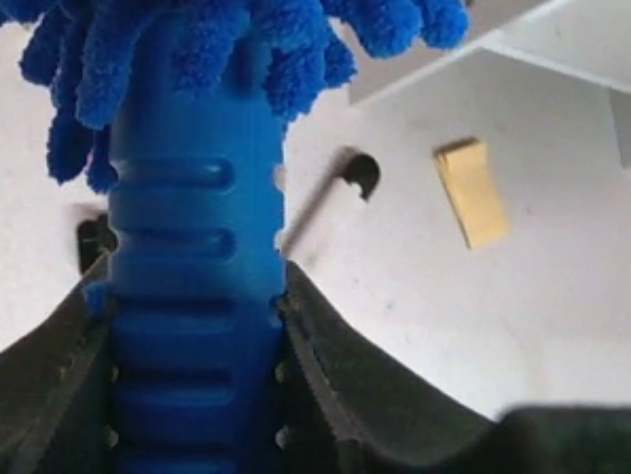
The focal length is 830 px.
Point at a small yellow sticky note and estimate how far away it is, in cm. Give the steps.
Position in the image: (462, 163)
Opposite edges: (457, 144), (491, 244)
Apparent span = √((491 - 457)² + (244 - 144)²) = 106 px
Physical span ≈ 8.2 cm
Depth = focal length × physical span / apparent span = 830 × 8.2 / 106 = 64.2 cm
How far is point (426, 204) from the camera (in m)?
0.624
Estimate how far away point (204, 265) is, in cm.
10.7
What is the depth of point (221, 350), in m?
0.105
